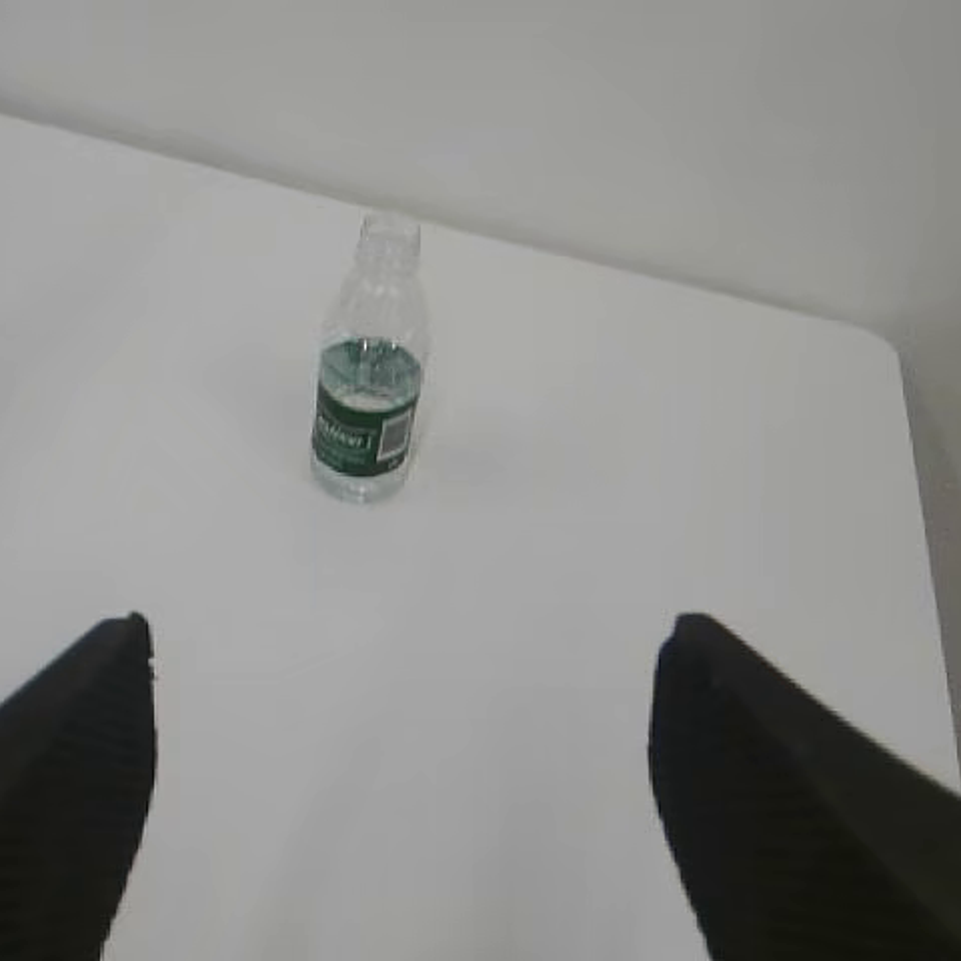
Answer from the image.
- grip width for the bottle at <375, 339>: 49 mm
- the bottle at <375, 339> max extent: 143 mm
